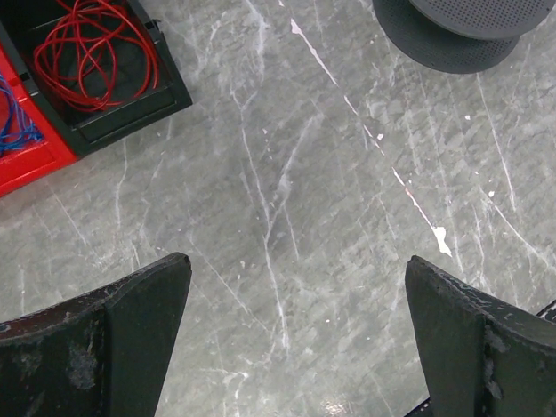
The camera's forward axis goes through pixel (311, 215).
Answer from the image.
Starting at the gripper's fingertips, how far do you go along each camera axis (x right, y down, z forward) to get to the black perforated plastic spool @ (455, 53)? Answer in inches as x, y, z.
(7.0, -8.3, 12.1)
